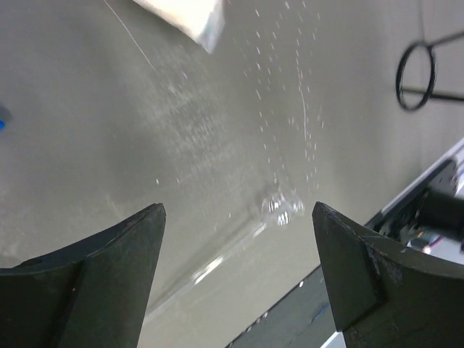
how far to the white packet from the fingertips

It measures 12.0 centimeters.

